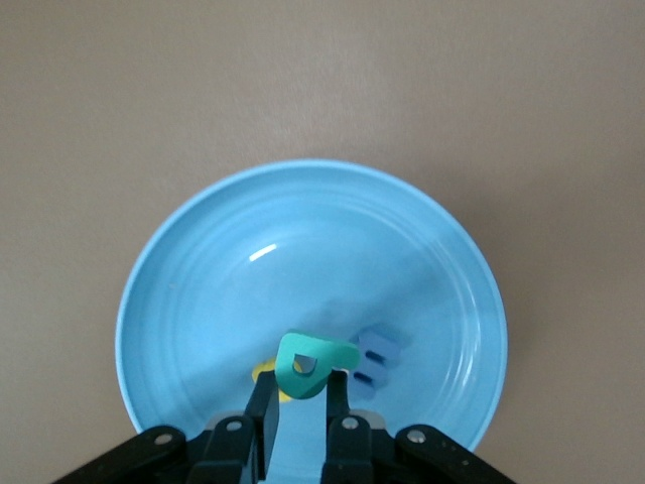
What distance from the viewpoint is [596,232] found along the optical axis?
0.217m

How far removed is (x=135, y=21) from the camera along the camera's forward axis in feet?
0.656

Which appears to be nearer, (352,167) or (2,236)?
(352,167)

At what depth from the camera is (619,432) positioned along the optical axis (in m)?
0.232

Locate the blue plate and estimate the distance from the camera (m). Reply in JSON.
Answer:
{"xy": [202, 252], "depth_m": 0.205}

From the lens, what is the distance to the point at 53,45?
201 millimetres

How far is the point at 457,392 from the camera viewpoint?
0.210m

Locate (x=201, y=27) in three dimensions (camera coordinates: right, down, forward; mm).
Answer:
(-65, -113, 201)

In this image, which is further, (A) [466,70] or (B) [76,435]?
(B) [76,435]

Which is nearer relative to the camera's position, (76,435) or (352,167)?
(352,167)

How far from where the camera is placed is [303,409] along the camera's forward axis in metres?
0.219

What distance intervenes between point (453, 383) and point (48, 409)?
232 millimetres

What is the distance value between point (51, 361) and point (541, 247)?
0.286m

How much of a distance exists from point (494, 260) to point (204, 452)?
17.7cm

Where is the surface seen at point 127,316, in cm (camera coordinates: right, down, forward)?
(-10.0, 3.5, 19.6)

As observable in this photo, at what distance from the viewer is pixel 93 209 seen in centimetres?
21.2

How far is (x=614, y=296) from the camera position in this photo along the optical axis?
22.2 cm

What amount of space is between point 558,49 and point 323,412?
234 millimetres
